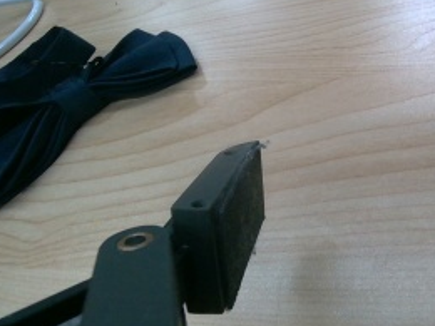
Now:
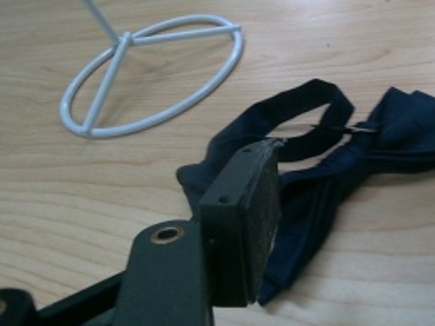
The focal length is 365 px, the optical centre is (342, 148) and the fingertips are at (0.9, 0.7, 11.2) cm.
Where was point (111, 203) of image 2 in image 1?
out of view
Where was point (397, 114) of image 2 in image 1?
[129, 49]
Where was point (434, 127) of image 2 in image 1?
[158, 57]
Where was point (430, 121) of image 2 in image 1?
[155, 51]
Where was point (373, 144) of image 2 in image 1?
[99, 73]
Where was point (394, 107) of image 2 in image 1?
[131, 45]
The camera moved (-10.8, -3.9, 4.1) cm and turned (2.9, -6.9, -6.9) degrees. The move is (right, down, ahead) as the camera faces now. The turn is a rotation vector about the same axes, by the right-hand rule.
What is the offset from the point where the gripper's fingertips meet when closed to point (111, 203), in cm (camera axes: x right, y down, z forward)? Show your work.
In image 1: out of view, so can't triangulate
Depth by eye ~ 18.5 cm
Right of the camera = (x - centre x) * depth / focal length = (111 - 342) * 18.5 / 365 = -11.7 cm
Down from the camera = (y - centre y) * depth / focal length = (203 - 148) * 18.5 / 365 = 2.8 cm
Offset = (right, down, depth) - fingertips = (-11.7, 2.8, 18.5) - (0.9, 0.7, 11.2) = (-12.6, 2.1, 7.3) cm
Would the fingertips close on that exact spot? no
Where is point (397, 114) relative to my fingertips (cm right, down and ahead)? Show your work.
In image 1: (129, 49)
Lens distortion: small
With the camera's turn undone = (129, 49) rotated by (-2.9, 6.9, 6.9) degrees = (198, 53)
Shift in x = 198 - 397 = -199 px
Pixels from centre = 198 - 342 = -144 px
Depth = (focal length * move right - pixels from centre * move ahead) / shift = (365 * (-10.8) - (-144) * 4.1) / (-199) = (-3942 - (-590.4)) / (-199) = -3351.6 / (-199) = 16.8 cm
Right of the camera = (x - centre x) * depth / focal length = (397 - 342) * 16.8 / 365 = 2.5 cm
Down from the camera = (y - centre y) * depth / focal length = (114 - 148) * 16.8 / 365 = -1.6 cm
Offset = (right, down, depth) - fingertips = (2.5, -1.6, 16.8) - (0.9, 0.7, 11.2) = (1.6, -2.3, 5.6) cm
Would the fingertips close on that exact spot? no
